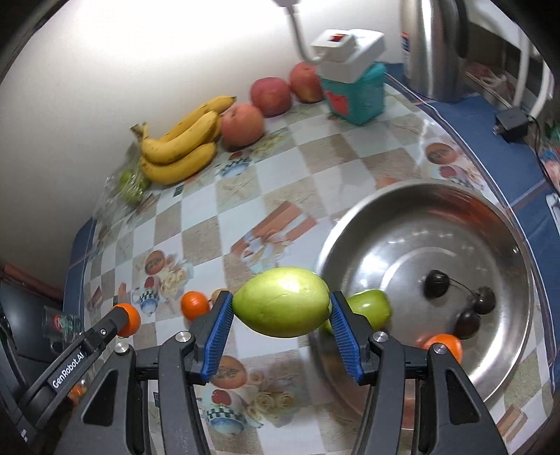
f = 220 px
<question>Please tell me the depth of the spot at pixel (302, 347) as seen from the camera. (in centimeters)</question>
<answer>18.7cm.</answer>
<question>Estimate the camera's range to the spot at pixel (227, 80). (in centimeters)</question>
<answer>32.4cm.</answer>
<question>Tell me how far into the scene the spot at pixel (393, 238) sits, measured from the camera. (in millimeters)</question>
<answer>195mm.</answer>
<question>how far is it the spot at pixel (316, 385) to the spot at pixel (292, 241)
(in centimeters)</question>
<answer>15.3cm.</answer>
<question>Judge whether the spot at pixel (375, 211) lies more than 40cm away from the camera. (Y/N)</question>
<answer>N.</answer>
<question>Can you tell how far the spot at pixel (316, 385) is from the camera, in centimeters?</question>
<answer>16.7cm.</answer>
